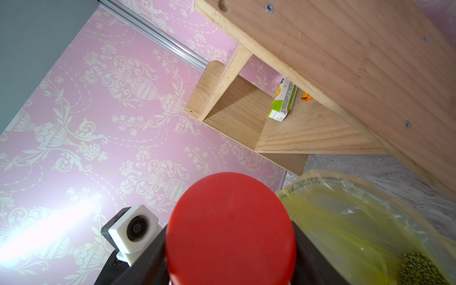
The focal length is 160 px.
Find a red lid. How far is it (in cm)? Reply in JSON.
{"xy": [230, 234], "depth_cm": 7.4}
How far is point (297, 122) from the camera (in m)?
0.399
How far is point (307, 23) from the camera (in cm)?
16.1
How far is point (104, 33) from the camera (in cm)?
59.8
